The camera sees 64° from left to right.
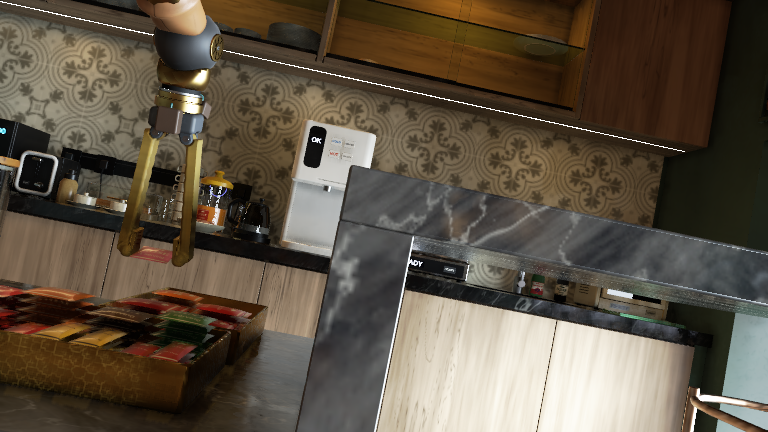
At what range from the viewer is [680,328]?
236.8 cm

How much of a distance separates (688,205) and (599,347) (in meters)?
0.86

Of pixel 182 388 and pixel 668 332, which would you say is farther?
pixel 668 332

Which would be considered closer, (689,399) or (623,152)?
(689,399)

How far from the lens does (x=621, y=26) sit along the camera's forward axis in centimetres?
267.1

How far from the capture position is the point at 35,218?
222.5cm

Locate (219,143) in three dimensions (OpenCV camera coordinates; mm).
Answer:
(-763, -336, 2838)

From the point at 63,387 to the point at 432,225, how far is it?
396 mm

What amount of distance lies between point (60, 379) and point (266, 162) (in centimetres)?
230.1

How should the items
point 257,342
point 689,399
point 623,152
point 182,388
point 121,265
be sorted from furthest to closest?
point 623,152
point 121,265
point 689,399
point 257,342
point 182,388

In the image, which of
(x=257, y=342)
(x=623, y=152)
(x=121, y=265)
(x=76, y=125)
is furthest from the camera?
(x=623, y=152)

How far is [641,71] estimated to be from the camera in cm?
266.9

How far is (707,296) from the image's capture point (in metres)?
0.56

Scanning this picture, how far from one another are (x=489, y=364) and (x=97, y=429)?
1.95 metres

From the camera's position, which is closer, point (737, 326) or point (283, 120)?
point (737, 326)

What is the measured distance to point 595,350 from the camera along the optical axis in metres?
2.36

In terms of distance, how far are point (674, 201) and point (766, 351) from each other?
820mm

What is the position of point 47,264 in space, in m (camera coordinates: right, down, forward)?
(-1.221, 0.176, 2.221)

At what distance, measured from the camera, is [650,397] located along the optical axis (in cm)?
236.3

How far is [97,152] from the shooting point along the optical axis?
279.5cm

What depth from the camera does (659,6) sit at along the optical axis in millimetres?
2689

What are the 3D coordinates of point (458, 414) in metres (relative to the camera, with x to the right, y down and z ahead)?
(0.281, 0.748, 2.306)

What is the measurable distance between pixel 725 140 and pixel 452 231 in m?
2.49
